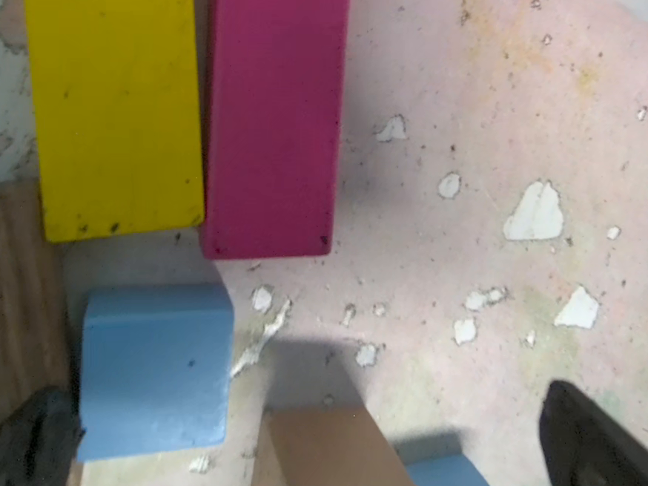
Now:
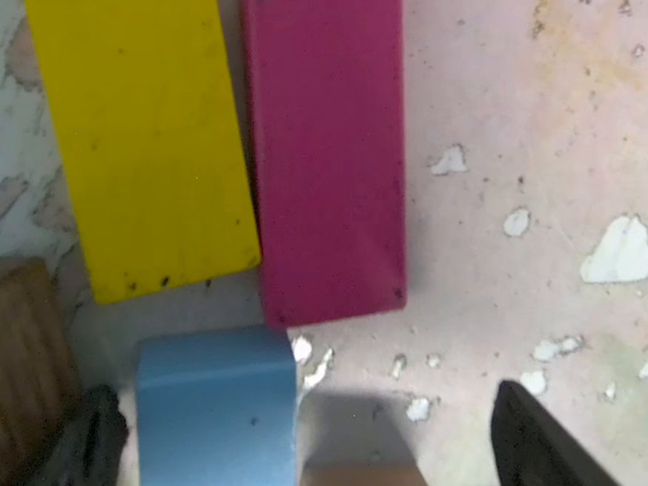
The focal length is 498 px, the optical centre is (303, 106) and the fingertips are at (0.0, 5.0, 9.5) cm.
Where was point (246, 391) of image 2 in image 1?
[185, 334]
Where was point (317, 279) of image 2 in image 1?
[253, 221]
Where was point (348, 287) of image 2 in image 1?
[280, 230]
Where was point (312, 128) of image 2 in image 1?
[271, 88]
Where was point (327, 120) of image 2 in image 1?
[285, 82]
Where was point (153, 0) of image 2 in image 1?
out of view
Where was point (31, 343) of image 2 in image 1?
[1, 266]
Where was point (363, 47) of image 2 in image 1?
[318, 19]
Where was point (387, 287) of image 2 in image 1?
[317, 233]
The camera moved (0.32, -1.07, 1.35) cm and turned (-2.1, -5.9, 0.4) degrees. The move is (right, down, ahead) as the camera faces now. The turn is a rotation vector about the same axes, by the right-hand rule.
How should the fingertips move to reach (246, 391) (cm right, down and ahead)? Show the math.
Match in image 1: (185, 334)
Lens distortion: small
Without the rotation = (185, 334) rotated by (2.1, 5.9, -0.4) degrees = (241, 309)
Parallax in y = 309 - 391 = -82 px
Pixels from centre = 309 - 106 = 203 px
Depth = (focal length × move down - pixels from centre × move ahead) / parallax = (498 × (-1.07) - 203 × 1.35) / (-82) = (-532.86 - 274.05) / (-82) = -806.91 / (-82) = 9.8 cm
Right of the camera ≈ -1.1 cm
Down from the camera ≈ 5.2 cm
Offset = (right, down, depth) - fingertips = (-1.1, 5.2, 9.8) - (0.0, 5.0, 9.5) = (-1.1, 0.2, 0.3) cm
Between the fingers? yes
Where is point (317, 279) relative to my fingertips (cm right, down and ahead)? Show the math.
Match in image 1: (253, 221)
Lens distortion: small
Without the rotation = (253, 221) rotated by (2.1, 5.9, -0.4) degrees = (305, 202)
Parallax in y = 202 - 279 = -77 px
Pixels from centre = 202 - 106 = 96 px
Depth = (focal length × move down - pixels from centre × move ahead) / parallax = (498 × (-1.07) - 96 × 1.35) / (-77) = (-532.86 - 129.6) / (-77) = -662.46 / (-77) = 8.6 cm
Right of the camera ≈ 0.2 cm
Down from the camera ≈ 2.8 cm
Offset = (right, down, depth) - fingertips = (0.2, 2.8, 8.6) - (0.0, 5.0, 9.5) = (0.2, -2.2, -0.9) cm
Between the fingers? no
